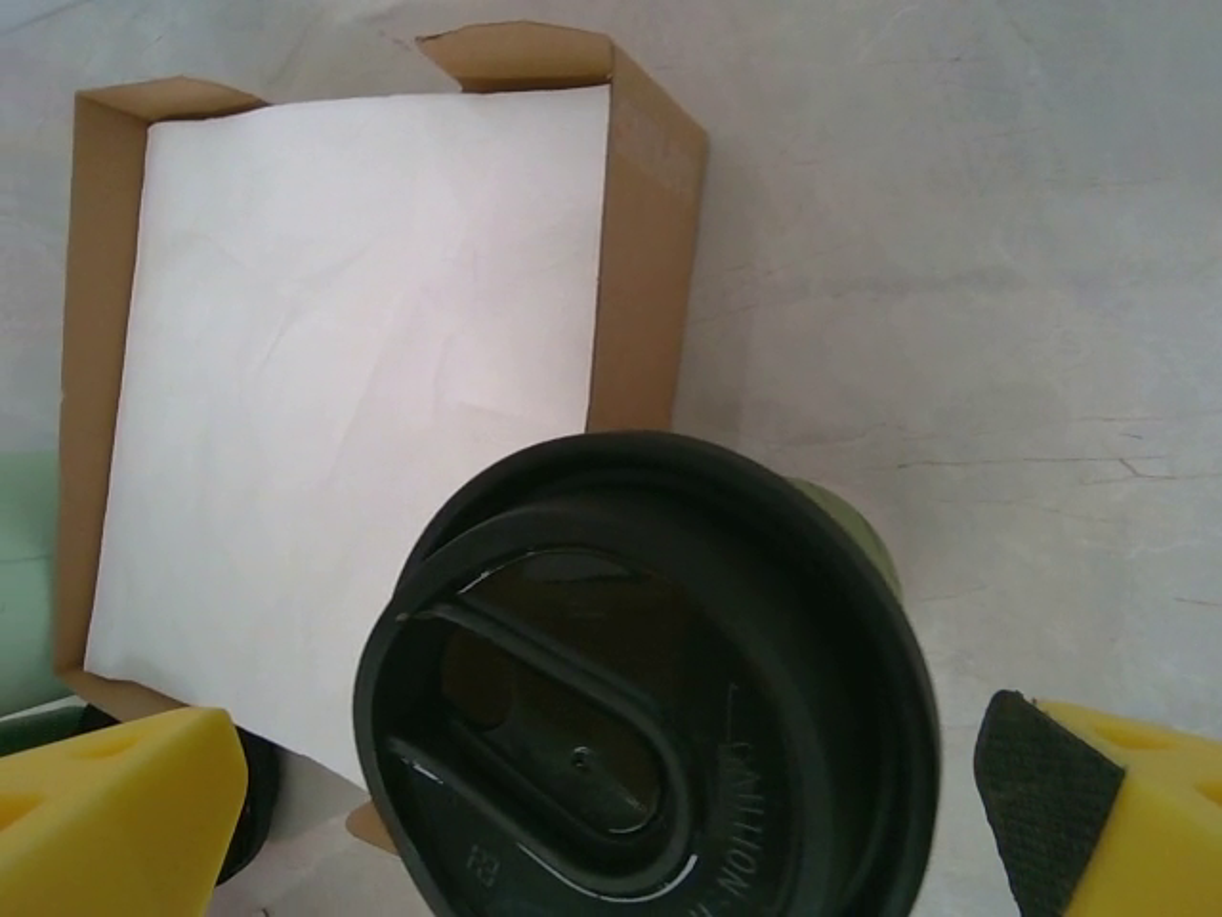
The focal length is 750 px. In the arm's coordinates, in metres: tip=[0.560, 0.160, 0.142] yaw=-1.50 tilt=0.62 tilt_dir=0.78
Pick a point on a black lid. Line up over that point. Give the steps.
Black lid: at (650, 707)
Spot straight below the gripper: (621, 737)
Offset right in the picture ≈ 0.004 m
Offset up in the picture ≈ 0.005 m
Picture right, in the arm's axes = (cos(yaw), sin(yaw)) = (cos(-1.50), sin(-1.50)) = (0.071, -0.997)
Picture up, in the arm's axes = (-sin(yaw), cos(yaw)) = (0.997, 0.071)
Move = offset right · picture right + offset up · picture up = 0.004 · (0.071, -0.997) + 0.005 · (0.997, 0.071) = (0.005, -0.004) m
Target = tip + move = (0.560, 0.160) + (0.005, -0.004) = (0.565, 0.156) m
Length of the move = √(0.005² + (-0.004)²) = 0.006 m
Lined up before the move (within 0.02 m)? 0.006 < 0.02, so yes
